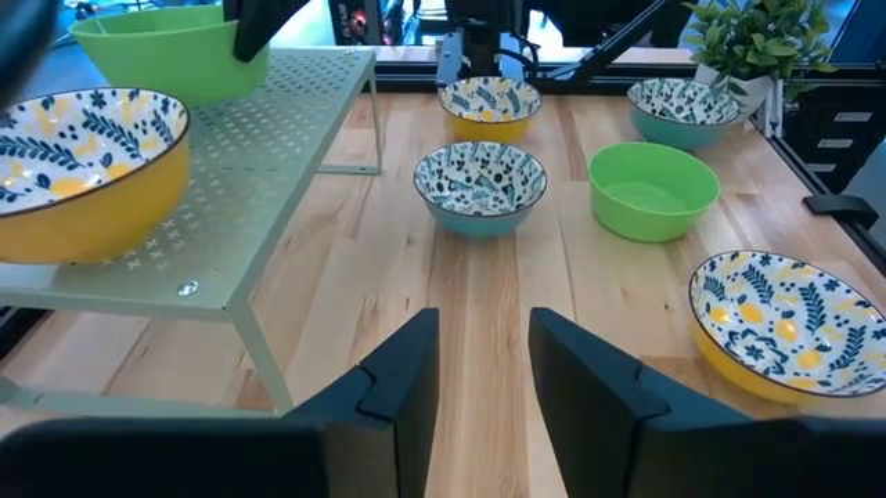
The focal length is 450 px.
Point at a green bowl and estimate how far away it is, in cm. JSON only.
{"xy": [654, 184], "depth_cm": 47.1}
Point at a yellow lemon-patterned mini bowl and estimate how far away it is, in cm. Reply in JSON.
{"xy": [792, 329], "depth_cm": 33.3}
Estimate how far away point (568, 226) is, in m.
0.445
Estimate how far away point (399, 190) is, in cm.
49.3
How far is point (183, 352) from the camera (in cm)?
34.9
